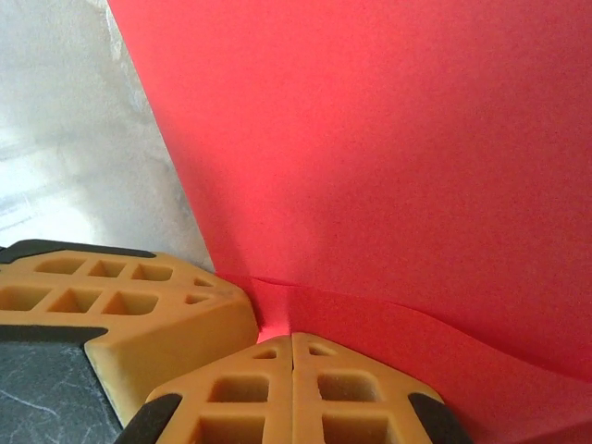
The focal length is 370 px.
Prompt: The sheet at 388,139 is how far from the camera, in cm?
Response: The sheet at 388,139 lies at roughly 6 cm from the camera.

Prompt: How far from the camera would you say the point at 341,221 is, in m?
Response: The camera is separated from the point at 341,221 by 0.07 m.

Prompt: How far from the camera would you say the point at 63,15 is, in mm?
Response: Seen from the camera, the point at 63,15 lies at a depth of 107 mm.

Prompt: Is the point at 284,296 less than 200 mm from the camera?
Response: yes

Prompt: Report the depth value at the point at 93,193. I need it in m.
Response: The camera sees the point at 93,193 at a depth of 0.15 m.

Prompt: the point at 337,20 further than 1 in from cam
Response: yes

